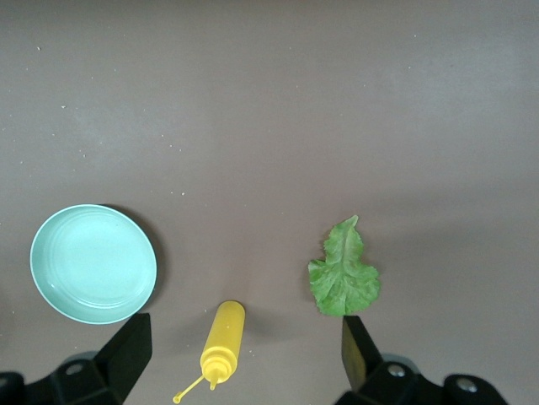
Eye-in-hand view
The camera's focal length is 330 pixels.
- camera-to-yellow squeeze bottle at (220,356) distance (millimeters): 409
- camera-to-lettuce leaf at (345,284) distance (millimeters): 536
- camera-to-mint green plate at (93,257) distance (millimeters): 530
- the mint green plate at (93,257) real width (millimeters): 197
